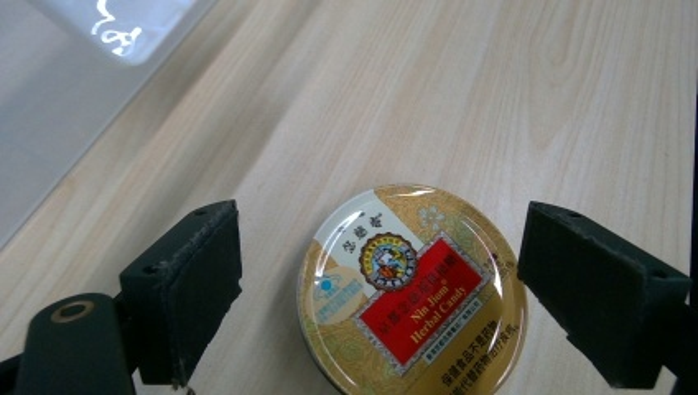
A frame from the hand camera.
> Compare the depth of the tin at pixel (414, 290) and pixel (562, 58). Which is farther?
Pixel (562, 58).
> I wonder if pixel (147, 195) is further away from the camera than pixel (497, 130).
No.
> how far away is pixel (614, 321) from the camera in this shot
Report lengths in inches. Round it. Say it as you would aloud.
Three inches.
